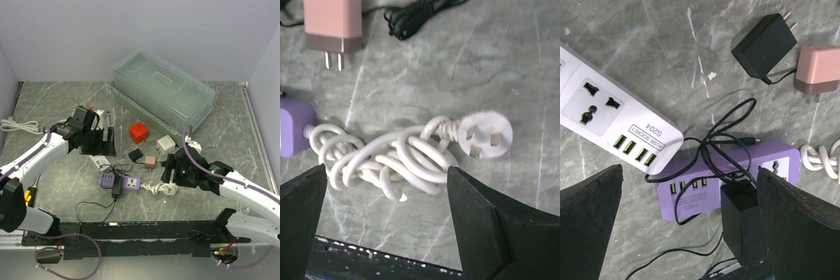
What's the straight distance from pixel (304, 193) over to pixel (299, 73)? Use cm. Answer: 16.6 cm
Of pixel (370, 200) and pixel (475, 94), which lies nearer to the camera? Answer: pixel (475, 94)
Depth of pixel (343, 265) from the viewer? Use cm. Answer: 29.7 cm
which one is more distant pixel (304, 193) or pixel (299, 73) Answer: pixel (299, 73)
Tell me the distance from the viewpoint to pixel (322, 109). Use cm. Answer: 24.1 cm
How far off is pixel (340, 259) from whoever took this picture? Use cm. Answer: 29.5 cm
